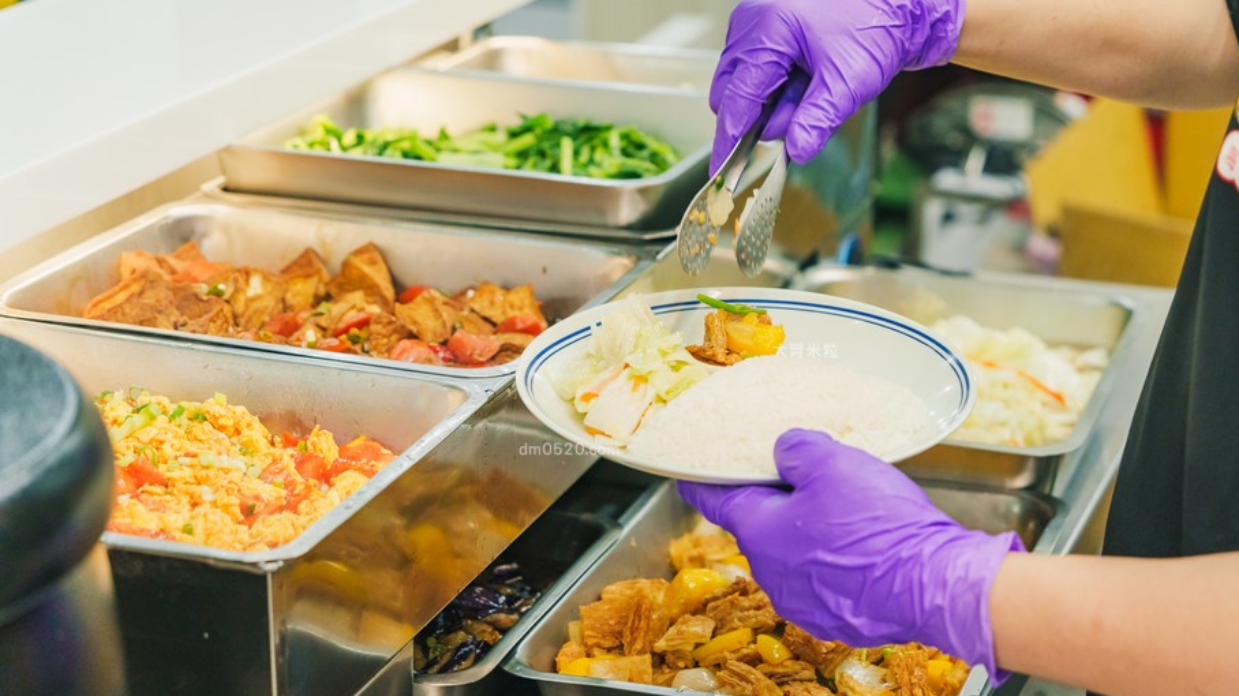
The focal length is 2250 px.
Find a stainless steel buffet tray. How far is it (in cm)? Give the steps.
Location: (480, 183)
Edge pixels: (223, 150), (710, 150)
Apparent size = 710 - 223 = 487 px
True size ≈ 32.0 cm
Depth = focal length * true size / apparent size = 2250 * 32.0 / 487 = 147.8 cm
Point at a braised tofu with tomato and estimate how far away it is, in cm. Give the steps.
Location: (325, 307)
Edge pixels: (100, 295), (542, 328)
Apparent size = sqrt((542 - 100)^2 + (328 - 295)^2) = 443 px
True size ≈ 27.1 cm
Depth = focal length * true size / apparent size = 2250 * 27.1 / 443 = 137.6 cm
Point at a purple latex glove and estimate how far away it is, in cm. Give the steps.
Location: (861, 552)
Edge pixels: (678, 483), (989, 617)
Apparent size = sqrt((989 - 678)^2 + (617 - 483)^2) = 339 px
True size ≈ 16.2 cm
Depth = focal length * true size / apparent size = 2250 * 16.2 / 339 = 107.5 cm
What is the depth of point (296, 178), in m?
1.476
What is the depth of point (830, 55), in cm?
127.2
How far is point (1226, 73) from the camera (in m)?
1.264
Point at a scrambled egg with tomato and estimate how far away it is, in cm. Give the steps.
Location: (224, 472)
Edge pixels: (115, 459), (360, 486)
Apparent size = sqrt((360 - 115)^2 + (486 - 459)^2) = 246 px
True size ≈ 12.9 cm
Depth = focal length * true size / apparent size = 2250 * 12.9 / 246 = 118.0 cm
